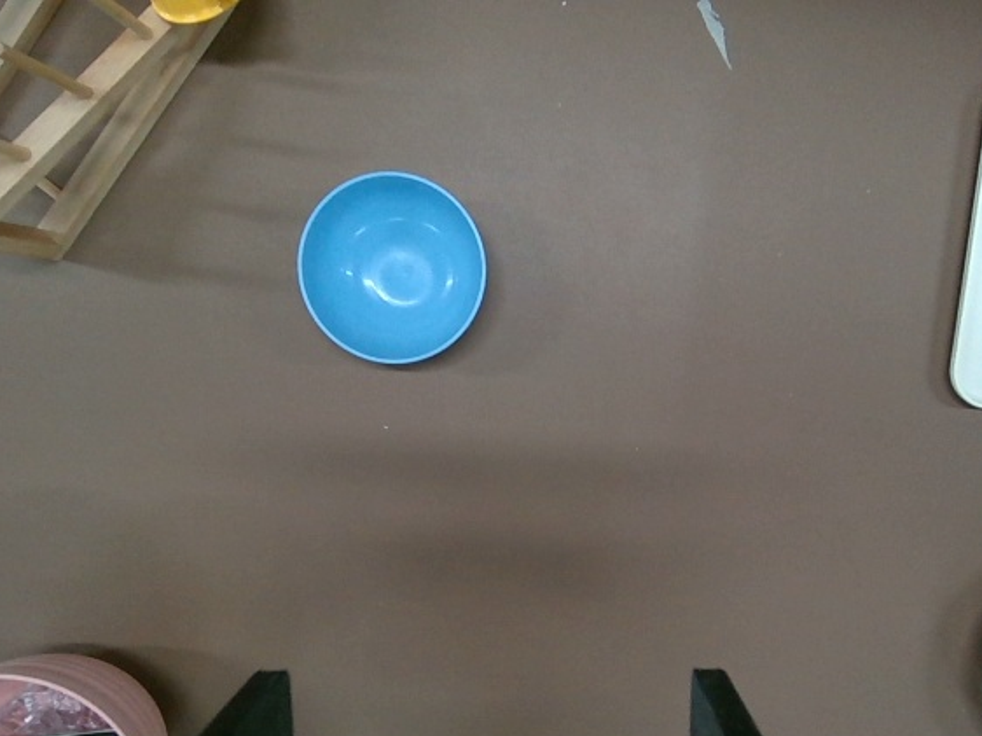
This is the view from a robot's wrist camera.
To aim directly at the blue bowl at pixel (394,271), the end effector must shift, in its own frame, up.
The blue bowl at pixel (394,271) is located 41.6 centimetres from the end effector's fingertips.
